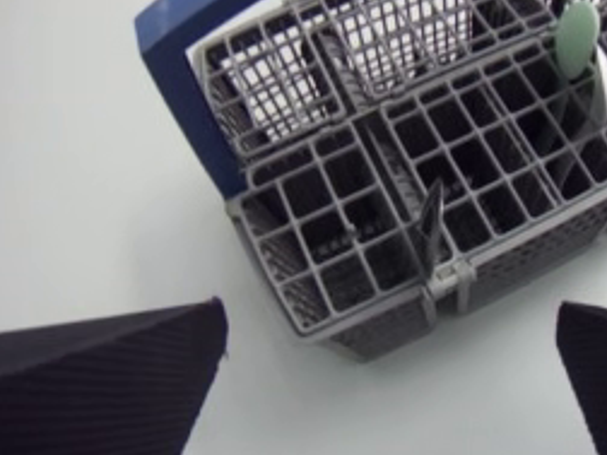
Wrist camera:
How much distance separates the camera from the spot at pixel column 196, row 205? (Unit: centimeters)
Its depth is about 35.9 centimeters.
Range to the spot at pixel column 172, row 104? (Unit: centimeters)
Estimated at 15.6 centimeters.
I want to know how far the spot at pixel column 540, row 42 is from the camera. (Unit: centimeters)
The depth is 19.7 centimeters.
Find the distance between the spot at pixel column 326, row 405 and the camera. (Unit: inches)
I'd estimate 11.6 inches.
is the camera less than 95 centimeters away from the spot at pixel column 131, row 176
Yes
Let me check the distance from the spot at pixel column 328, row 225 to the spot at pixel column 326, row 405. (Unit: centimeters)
13.4 centimeters
